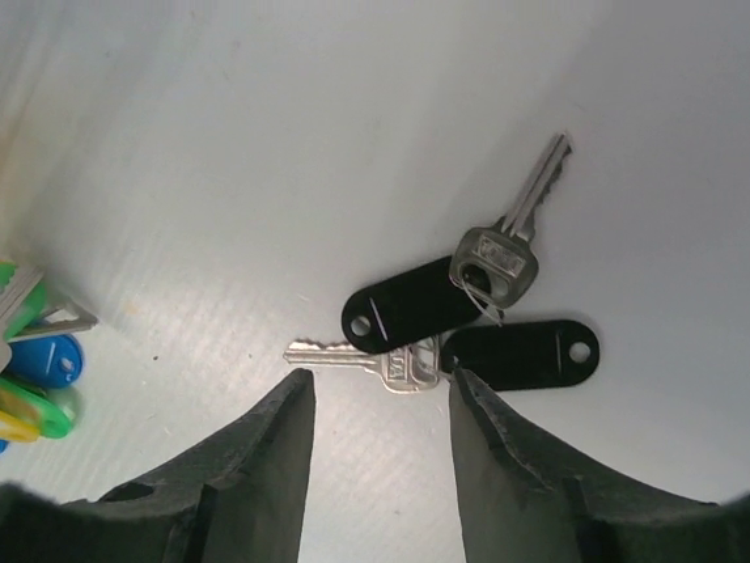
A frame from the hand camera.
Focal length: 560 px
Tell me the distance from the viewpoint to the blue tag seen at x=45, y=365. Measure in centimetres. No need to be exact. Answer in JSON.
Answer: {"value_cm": 21}
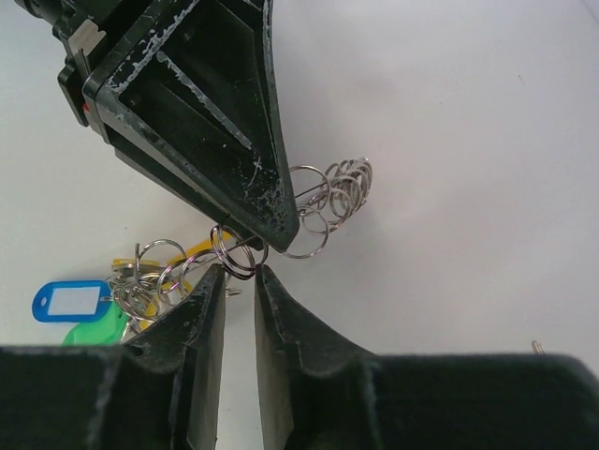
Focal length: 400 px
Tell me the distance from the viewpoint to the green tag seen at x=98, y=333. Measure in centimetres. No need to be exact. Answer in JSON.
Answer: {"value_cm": 22}
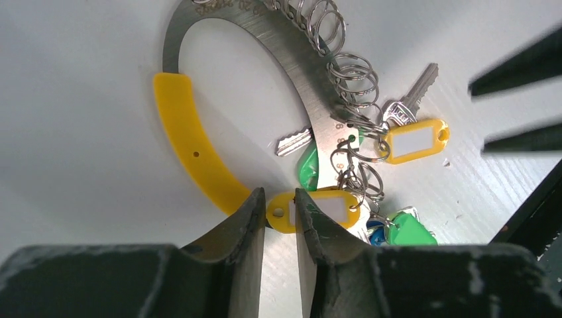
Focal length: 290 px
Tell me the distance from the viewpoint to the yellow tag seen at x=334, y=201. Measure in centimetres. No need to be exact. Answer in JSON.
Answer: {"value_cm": 15}
